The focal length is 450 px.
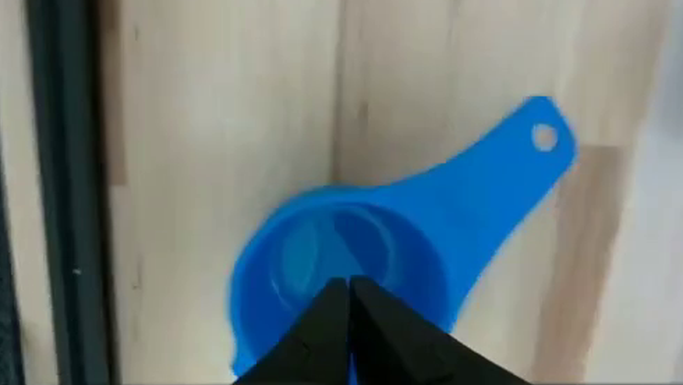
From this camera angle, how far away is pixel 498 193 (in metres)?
0.195

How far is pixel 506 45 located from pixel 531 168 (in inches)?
2.01

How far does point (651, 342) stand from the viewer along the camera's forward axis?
0.221 m

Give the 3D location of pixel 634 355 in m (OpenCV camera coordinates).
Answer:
(0.140, 0.078, 0.222)

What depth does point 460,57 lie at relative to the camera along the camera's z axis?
19.0 cm

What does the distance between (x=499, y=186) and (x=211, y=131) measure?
0.123 metres

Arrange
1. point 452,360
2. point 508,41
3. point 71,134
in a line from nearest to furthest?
point 452,360
point 71,134
point 508,41

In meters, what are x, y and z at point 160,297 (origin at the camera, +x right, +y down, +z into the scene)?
(-0.082, 0.048, 0.197)

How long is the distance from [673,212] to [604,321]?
57 mm

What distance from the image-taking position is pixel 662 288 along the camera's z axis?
0.710 ft

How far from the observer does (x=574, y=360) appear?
0.220 metres

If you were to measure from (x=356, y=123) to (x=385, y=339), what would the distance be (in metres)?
0.129

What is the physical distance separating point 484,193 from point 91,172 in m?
0.162

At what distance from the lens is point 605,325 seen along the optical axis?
0.218m

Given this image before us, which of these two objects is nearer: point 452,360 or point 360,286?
point 452,360

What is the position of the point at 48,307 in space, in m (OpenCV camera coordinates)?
(-0.124, 0.049, 0.178)

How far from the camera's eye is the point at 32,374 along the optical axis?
7.27 inches

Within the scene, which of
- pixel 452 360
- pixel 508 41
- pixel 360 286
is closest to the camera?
pixel 452 360

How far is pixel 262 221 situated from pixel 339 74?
0.227 feet

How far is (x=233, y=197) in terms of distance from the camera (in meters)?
0.191

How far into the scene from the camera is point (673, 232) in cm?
21.2

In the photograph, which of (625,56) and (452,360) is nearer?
(452,360)

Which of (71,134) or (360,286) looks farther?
(71,134)
